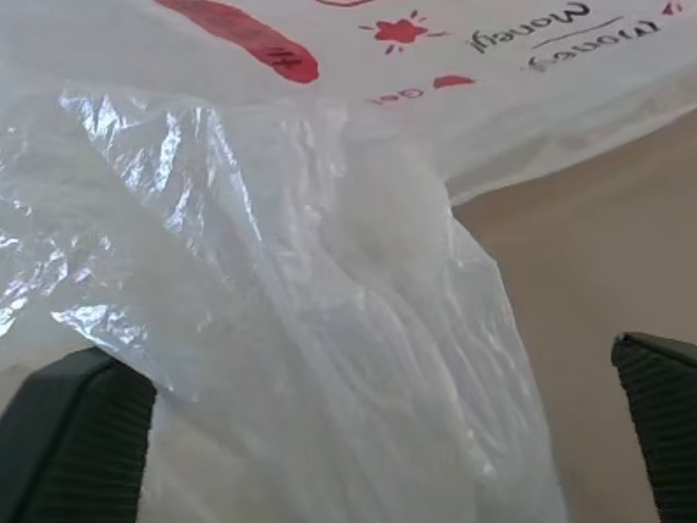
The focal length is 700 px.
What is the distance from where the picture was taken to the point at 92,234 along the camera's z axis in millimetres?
106

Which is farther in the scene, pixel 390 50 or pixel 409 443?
pixel 390 50

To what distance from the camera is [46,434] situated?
0.067 meters

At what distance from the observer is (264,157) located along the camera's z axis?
10.8 centimetres

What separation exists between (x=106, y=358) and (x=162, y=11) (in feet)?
0.437

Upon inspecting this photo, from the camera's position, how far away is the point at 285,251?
0.096 metres

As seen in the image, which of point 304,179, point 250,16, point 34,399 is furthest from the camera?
point 250,16

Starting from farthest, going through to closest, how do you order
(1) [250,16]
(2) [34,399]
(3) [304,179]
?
(1) [250,16]
(3) [304,179]
(2) [34,399]

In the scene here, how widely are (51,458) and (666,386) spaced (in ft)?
0.244

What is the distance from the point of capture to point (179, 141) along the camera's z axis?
0.110 metres

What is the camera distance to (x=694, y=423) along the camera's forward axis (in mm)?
83

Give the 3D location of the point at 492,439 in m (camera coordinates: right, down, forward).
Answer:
(0.019, 0.024, 0.091)

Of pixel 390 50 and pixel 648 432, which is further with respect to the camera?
pixel 390 50

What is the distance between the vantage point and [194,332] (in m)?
0.090

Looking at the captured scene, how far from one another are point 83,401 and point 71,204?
4.6 centimetres

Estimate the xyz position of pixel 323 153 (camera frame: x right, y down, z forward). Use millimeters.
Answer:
(-4, -17, 114)

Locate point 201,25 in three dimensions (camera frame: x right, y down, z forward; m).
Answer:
(-0.040, -0.064, 0.195)

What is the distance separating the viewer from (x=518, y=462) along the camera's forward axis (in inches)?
3.62

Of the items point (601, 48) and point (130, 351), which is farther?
point (601, 48)

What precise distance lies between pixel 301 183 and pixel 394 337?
0.030 meters

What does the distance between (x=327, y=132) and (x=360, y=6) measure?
0.398 feet

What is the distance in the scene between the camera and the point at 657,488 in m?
0.092
